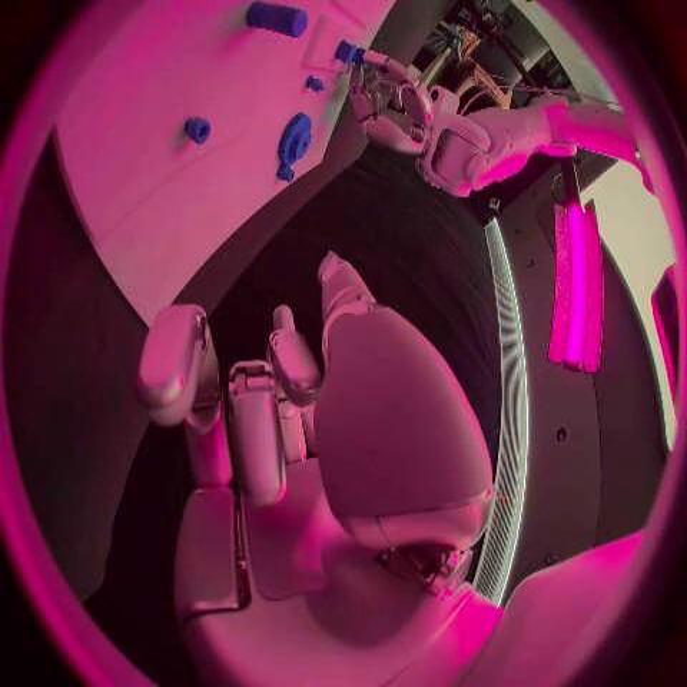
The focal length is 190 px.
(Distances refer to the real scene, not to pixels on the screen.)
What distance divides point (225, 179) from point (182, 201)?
5.2 centimetres

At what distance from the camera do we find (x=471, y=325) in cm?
129.8

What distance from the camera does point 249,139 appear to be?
0.449ft

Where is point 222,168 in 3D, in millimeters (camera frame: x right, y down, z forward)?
(-107, -128, 131)

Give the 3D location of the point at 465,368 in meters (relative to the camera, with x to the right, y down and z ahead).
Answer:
(0.858, 0.145, 1.131)

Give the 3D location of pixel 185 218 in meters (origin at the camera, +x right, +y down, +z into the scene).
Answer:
(-0.134, -0.087, 0.124)

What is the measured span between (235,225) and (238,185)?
0.050 metres

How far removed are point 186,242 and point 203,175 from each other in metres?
0.055

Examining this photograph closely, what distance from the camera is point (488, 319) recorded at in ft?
4.916

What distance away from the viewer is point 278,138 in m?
0.174

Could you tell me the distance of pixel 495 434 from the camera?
1.168 meters

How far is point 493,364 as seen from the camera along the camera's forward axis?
1350mm

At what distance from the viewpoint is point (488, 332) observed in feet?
4.698

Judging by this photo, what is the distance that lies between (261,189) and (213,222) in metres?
0.084

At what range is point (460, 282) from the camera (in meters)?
1.371

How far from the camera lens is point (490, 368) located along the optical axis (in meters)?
1.307
